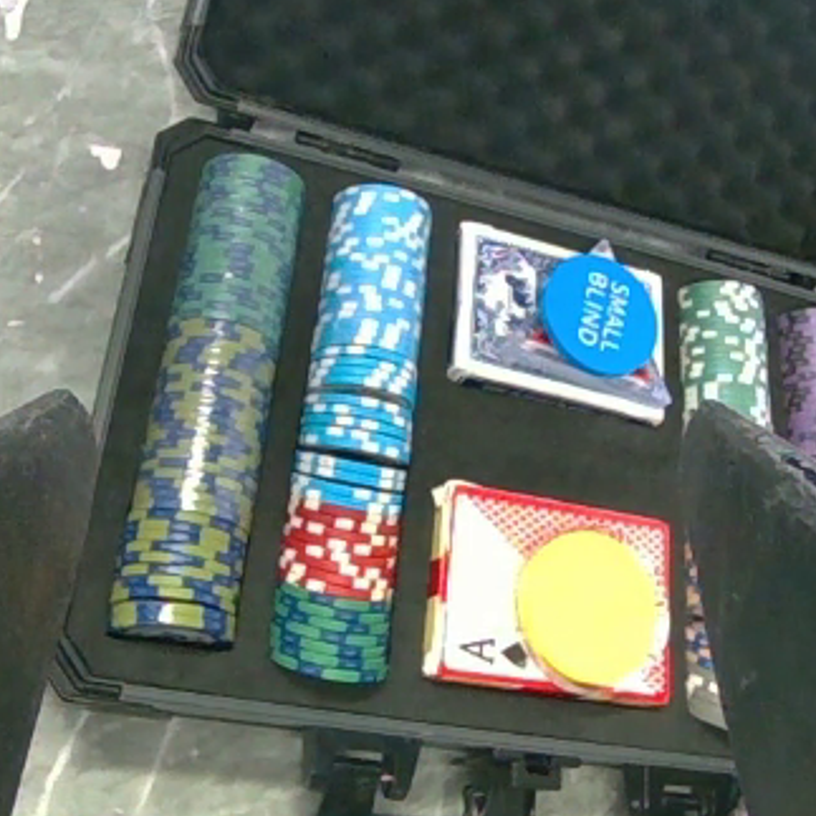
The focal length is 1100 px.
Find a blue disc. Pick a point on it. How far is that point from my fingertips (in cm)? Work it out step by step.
Where the fingertips would meet: pixel (384, 418), depth ~ 14.9 cm
Blue disc: pixel (600, 306), depth ~ 42.0 cm
Ahead = object depth - fingertip depth = 42.0 - 14.9 = 27.1 cm
Right of the fingertips ~ 7.2 cm
Down from the fingertips ~ -1.1 cm
Total distance = sqrt(ahead**2 + right**2 + down**2) = sqrt(27.1**2 + 7.2**2 + (-1.1)**2) = 28.1 cm
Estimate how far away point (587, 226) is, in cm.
46.6
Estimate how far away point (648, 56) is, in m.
0.472
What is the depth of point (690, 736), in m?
0.387
